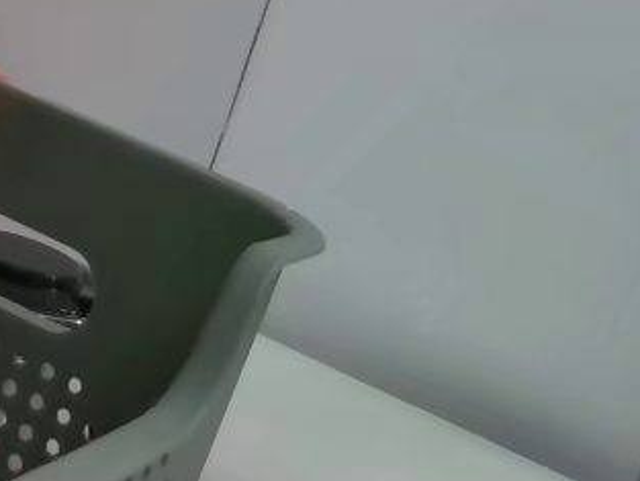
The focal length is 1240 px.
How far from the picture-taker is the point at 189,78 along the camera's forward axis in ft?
3.054

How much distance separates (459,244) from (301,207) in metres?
0.124

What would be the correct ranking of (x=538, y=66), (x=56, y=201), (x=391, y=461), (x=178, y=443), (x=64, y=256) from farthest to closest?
(x=538, y=66) > (x=391, y=461) > (x=64, y=256) > (x=56, y=201) > (x=178, y=443)

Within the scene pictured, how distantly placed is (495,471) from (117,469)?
603mm

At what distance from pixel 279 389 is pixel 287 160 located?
206 millimetres

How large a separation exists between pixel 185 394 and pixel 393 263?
66.0 cm

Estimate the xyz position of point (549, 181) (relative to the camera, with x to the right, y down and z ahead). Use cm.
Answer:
(16.4, -4.3, 88.7)

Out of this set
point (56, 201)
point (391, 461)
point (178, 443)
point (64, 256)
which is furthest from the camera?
point (391, 461)

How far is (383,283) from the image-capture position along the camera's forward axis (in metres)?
0.930

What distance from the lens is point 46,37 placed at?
0.867m

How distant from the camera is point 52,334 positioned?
0.377 m

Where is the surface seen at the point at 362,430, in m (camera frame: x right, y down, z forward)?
(0.027, 0.122, 0.790)

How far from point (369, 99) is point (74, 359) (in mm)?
575

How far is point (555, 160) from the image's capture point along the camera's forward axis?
2.901 feet

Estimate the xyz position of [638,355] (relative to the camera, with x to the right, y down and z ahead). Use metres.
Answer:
(0.228, 0.082, 0.877)

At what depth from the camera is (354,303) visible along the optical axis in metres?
0.938

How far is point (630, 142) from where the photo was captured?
86.7 cm

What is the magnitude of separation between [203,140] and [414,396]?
0.250m

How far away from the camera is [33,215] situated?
1.237 feet

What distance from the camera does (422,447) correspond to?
0.800 m

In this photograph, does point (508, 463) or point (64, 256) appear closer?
point (64, 256)

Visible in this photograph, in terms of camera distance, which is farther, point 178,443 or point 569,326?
point 569,326

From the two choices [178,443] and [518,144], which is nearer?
[178,443]
